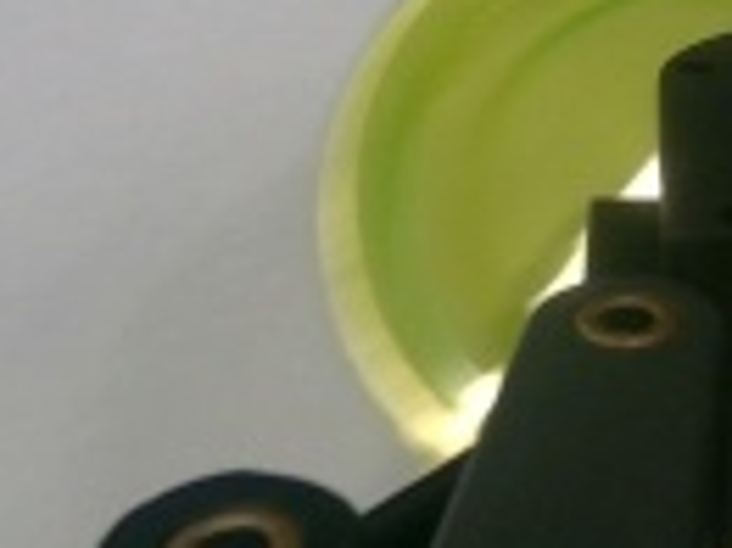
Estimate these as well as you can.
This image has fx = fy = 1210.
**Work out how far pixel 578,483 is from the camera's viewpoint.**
Roughly 6 cm.

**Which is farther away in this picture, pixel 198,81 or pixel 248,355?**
Pixel 198,81.

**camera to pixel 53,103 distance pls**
Roughly 25 cm.

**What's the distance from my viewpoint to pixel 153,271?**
Roughly 23 cm.

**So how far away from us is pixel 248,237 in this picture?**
Roughly 23 cm.

